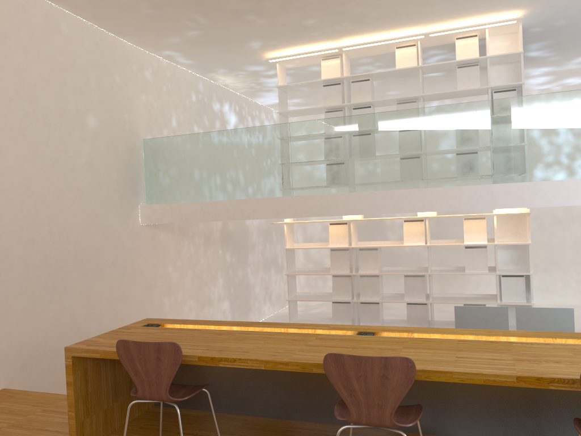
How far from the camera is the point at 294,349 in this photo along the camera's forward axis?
2541 mm

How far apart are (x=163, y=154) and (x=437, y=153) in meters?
3.03

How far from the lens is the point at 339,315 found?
6300mm

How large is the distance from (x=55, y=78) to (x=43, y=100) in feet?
0.95

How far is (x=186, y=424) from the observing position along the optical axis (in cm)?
315

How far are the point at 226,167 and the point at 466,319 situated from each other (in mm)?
2882

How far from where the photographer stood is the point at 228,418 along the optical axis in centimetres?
322

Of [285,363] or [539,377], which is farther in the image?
[285,363]

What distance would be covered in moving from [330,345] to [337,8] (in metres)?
3.67

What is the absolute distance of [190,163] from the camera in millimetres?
5639

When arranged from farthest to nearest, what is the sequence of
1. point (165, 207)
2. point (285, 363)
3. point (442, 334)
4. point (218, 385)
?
point (165, 207) > point (218, 385) > point (442, 334) > point (285, 363)

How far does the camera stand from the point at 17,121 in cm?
427

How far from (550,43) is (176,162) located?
16.3 ft

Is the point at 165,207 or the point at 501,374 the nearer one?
the point at 501,374

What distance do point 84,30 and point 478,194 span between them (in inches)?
163

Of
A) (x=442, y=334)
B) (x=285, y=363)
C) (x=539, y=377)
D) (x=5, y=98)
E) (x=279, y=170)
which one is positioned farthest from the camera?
(x=279, y=170)

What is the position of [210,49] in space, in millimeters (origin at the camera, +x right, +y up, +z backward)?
(-961, 2028, -6067)

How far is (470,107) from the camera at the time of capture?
4.61 m

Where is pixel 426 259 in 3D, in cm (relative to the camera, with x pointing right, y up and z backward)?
(268, -82, -988)

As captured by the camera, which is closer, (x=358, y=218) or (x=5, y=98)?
(x=5, y=98)

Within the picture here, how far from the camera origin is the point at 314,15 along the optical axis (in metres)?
5.16

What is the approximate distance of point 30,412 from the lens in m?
3.49

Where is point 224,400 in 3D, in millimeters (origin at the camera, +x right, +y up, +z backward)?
(-434, -1198, -3306)
